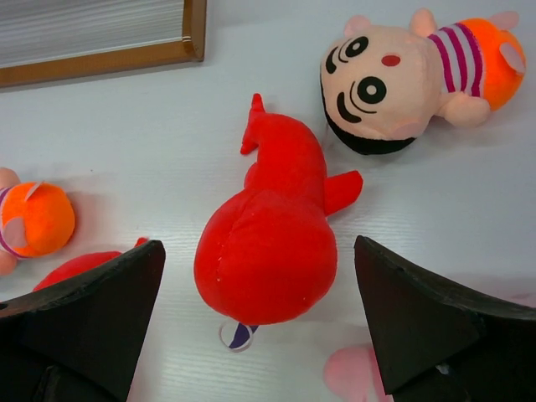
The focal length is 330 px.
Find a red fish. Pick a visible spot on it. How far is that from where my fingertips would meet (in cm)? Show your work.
Where the fingertips would meet: at (258, 246), depth ≈ 14.9 cm
Red fish: at (265, 264), depth ≈ 23.6 cm
Forward = object depth − fingertip depth = 23.6 − 14.9 = 8.7 cm
Right of the fingertips ≈ 0.2 cm
Down from the fingertips ≈ 2.4 cm
Straight-line distance = √(forward² + right² + down²) = √(8.7² + 0.2² + 2.4²) = 9.0 cm
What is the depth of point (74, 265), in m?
0.326
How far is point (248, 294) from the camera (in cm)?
24.0
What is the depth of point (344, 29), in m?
0.340
